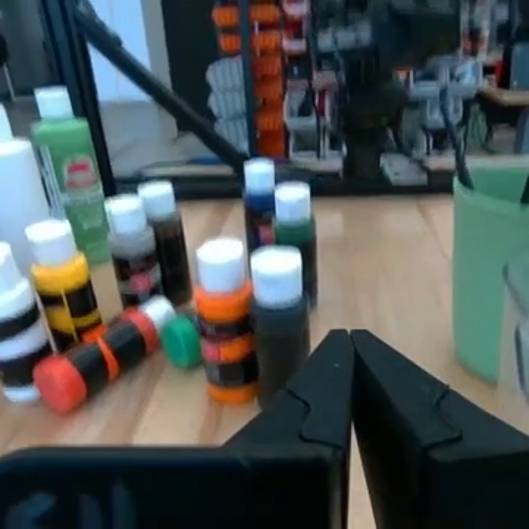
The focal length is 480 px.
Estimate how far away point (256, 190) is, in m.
0.41
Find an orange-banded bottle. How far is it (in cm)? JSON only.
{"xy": [225, 288], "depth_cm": 26.1}
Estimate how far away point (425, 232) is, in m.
0.52
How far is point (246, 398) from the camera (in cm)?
29.2
